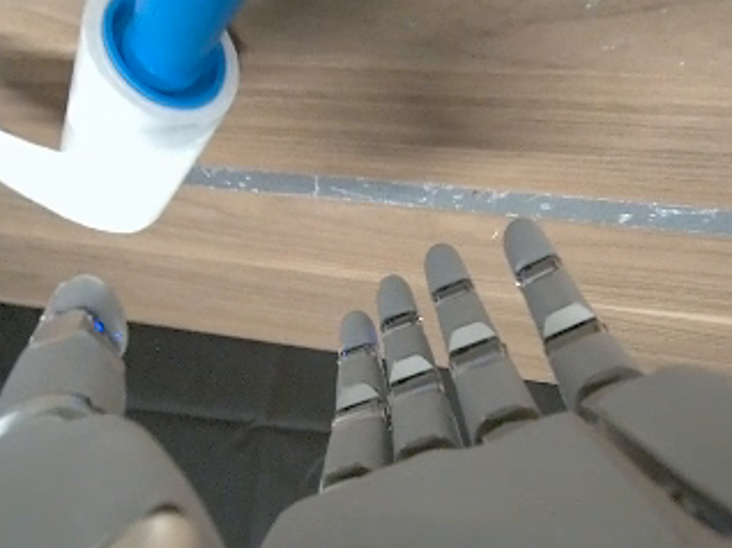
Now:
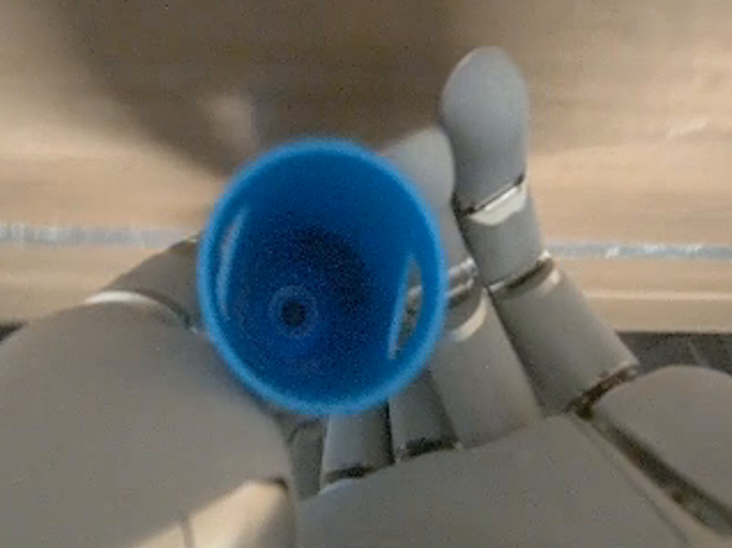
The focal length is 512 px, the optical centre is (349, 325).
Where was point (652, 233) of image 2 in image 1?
[651, 182]
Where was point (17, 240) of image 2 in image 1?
hidden
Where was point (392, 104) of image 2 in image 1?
out of view
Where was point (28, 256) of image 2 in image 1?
hidden
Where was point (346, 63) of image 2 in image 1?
out of view
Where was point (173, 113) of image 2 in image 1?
out of view
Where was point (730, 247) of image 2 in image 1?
out of view
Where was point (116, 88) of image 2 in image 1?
out of view
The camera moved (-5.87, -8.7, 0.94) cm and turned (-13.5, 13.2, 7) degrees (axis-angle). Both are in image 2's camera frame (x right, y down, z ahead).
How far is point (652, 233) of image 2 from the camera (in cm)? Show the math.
In image 1: (651, 182)
Lens distortion: small, but non-square pixels can throw off triangulation
Estimated depth ≈ 21.4 cm
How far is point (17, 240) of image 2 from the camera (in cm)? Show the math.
In image 1: hidden, so can't triangulate
Estimated depth ≈ 22.6 cm
